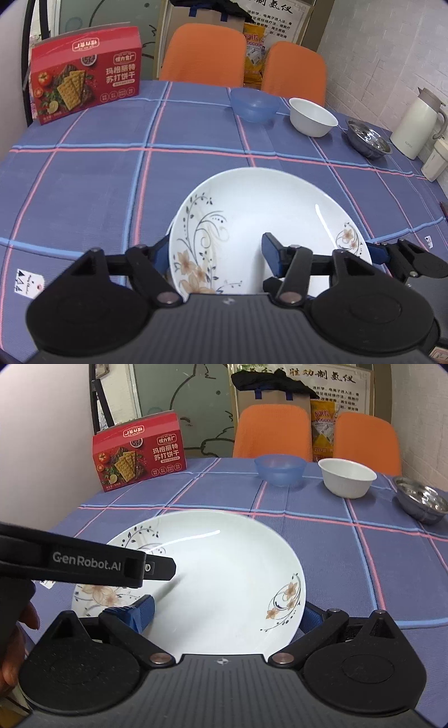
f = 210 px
Q: What's the range from the camera to the white bowl @ (347,480)?
A: Approx. 0.283 meters.
Q: camera to the red cracker box @ (140,453) distance pls
A: Approx. 0.441 meters.
Q: From the camera, how far is the blue bowl @ (280,469)?
A: Approx. 0.338 meters.
Q: What's the range from the camera to the point at (234,405)?
A: Approx. 1.144 meters.
Q: How far back from the lens is the point at (232,387)?
A: Approx. 1.070 meters.
Q: How far is the blue bowl @ (280,469) to the point at (127,601)?
A: Approx. 0.312 meters.
